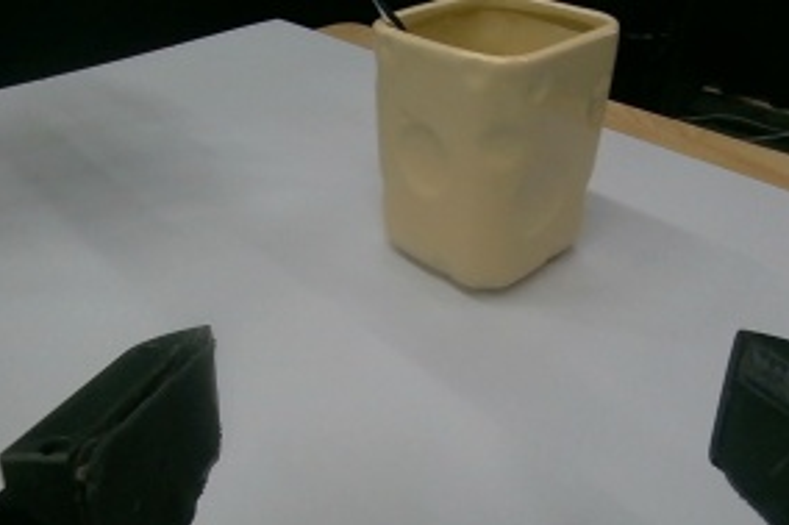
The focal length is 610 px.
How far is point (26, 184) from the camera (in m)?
0.385
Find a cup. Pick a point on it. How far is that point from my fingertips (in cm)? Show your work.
Where the fingertips would meet: at (452, 367), depth ~ 11.2 cm
Cup: at (498, 65), depth ~ 21.2 cm
Forward = object depth - fingertip depth = 21.2 - 11.2 = 10.0 cm
Right of the fingertips ~ 2.4 cm
Down from the fingertips ~ -10.1 cm
Total distance = sqrt(forward**2 + right**2 + down**2) = sqrt(10.0**2 + 2.4**2 + (-10.1)**2) = 14.4 cm
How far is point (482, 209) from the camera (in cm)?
25.1
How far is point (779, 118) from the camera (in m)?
1.903
